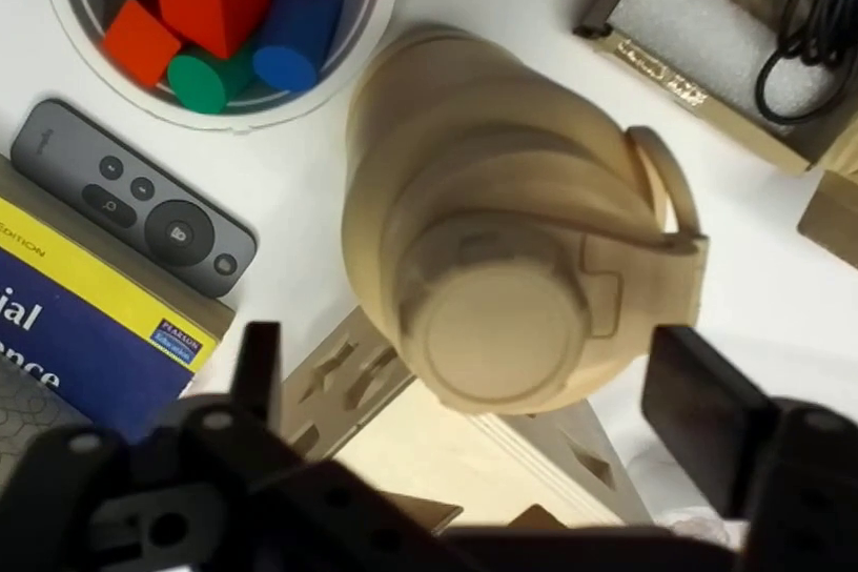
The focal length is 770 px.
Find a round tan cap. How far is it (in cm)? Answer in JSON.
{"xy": [493, 313], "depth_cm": 16.2}
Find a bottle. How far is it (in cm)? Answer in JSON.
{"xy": [521, 274], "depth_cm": 15.9}
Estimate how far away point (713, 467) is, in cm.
13.5
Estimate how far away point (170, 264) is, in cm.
43.5
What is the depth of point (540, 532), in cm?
9.7
